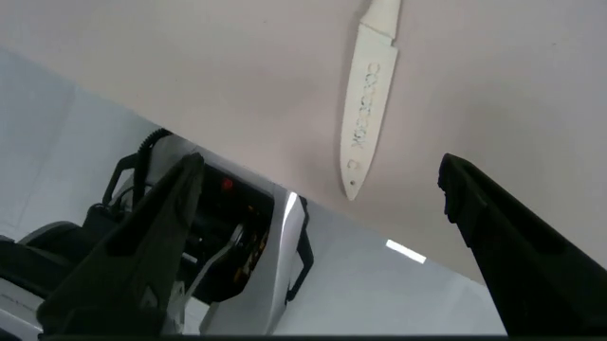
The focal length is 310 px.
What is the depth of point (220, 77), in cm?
19.8
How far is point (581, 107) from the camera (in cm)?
19.2
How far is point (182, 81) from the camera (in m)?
0.200
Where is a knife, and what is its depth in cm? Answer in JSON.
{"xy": [363, 114], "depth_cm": 19.7}
